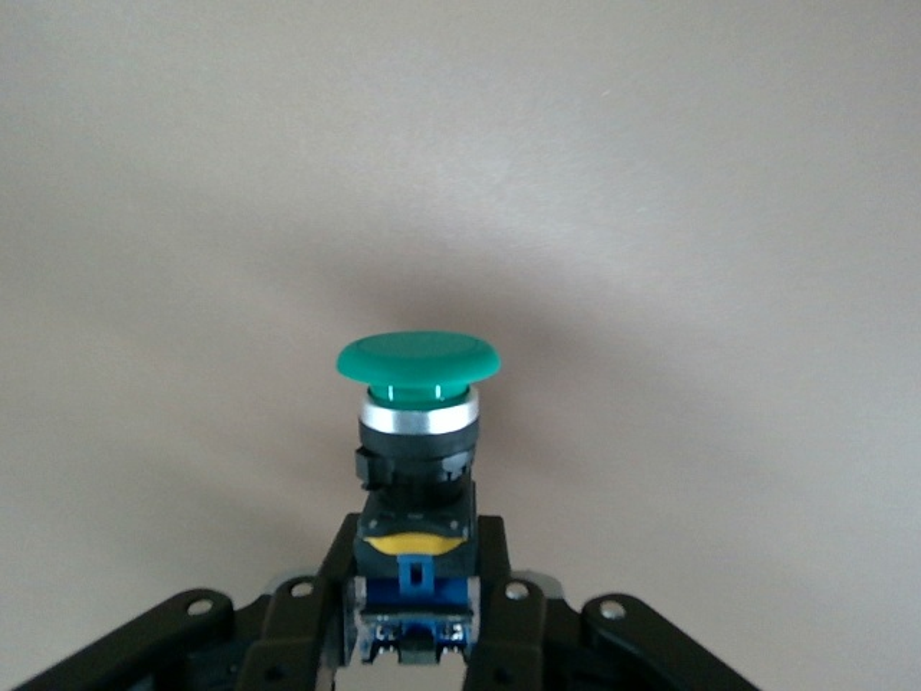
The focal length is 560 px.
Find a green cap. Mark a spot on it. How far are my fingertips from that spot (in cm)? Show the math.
Where the fingertips would meet: at (427, 550), depth ≈ 16.4 cm
Green cap: at (413, 370), depth ≈ 12.0 cm
Forward = object depth − fingertip depth = 12.0 − 16.4 = -4.4 cm
Right of the fingertips ≈ 0.0 cm
Down from the fingertips ≈ -5.5 cm
Total distance = √(forward² + right² + down²) = √((-4.4)² + 0.0² + (-5.5)²) = 7.0 cm
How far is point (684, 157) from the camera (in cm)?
24.5
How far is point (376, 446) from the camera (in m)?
0.125
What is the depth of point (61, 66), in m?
0.255
